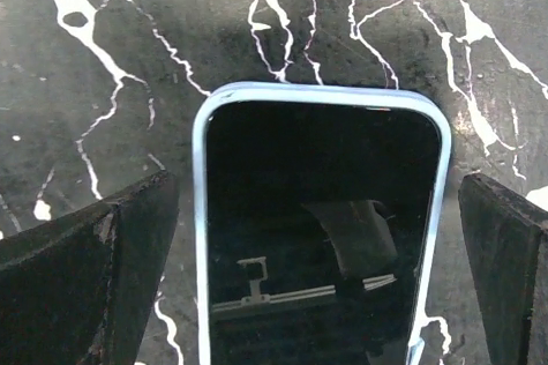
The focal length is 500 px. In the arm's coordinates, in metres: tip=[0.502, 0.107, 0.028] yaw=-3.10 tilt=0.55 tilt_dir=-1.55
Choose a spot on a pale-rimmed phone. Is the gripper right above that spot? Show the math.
Pale-rimmed phone: pixel (320, 158)
Where the gripper would land: (317, 180)
Gap right in the image ≈ 0.000 m
Gap up in the image ≈ 0.008 m
Image right, in the arm's axes = (cos(yaw), sin(yaw)) = (cos(-3.10), sin(-3.10)) = (-0.999, -0.042)
Image up, in the arm's axes = (-sin(yaw), cos(yaw)) = (0.042, -0.999)
Move = gap right * image right + gap up * image up = 0.000 * (-0.999, -0.042) + 0.008 * (0.042, -0.999) = (0.000, -0.008) m
Goal = tip + move = (0.502, 0.107) + (0.000, -0.008) = (0.502, 0.099) m
Length of the move = sqrt(0.000^2 + (-0.008)^2) = 0.008 m
Lined up (within 0.02 m)? 0.008 < 0.02, so yes
